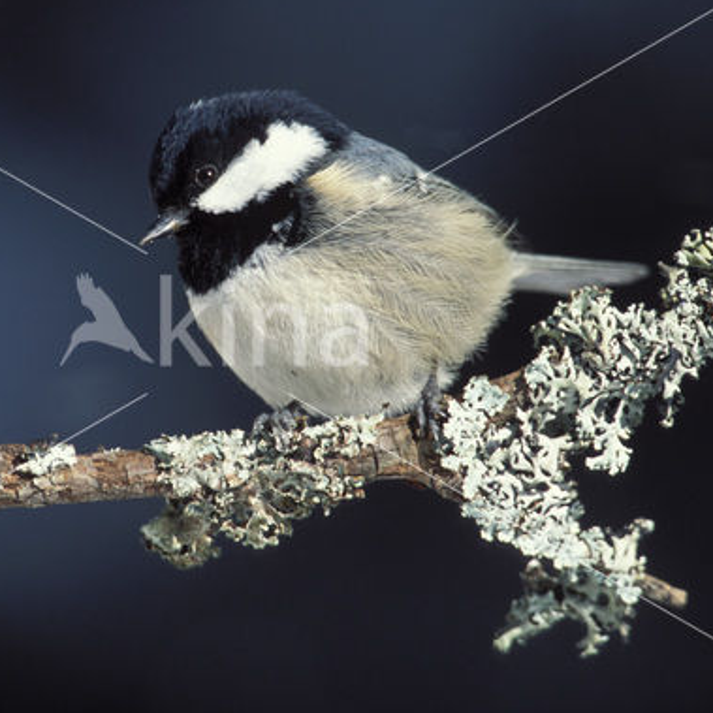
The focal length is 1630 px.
### Am I right that the coal tit at (333, 256) is closer to the camera than the leafy lichen growth at (538, 510), or not?
No.

### Estimate how far from the lens the spot at (347, 367) is.
0.349 m.

### How far away does the grey lichen at (251, 484) sit from the point where this was shot?
0.309 m.

### Is the spot at (262, 106) farther from the camera than the spot at (587, 563)?
Yes.

### distance camera the tree branch at (36, 486)
0.308 m.

### distance from camera to the spot at (221, 258)?
0.343 m.

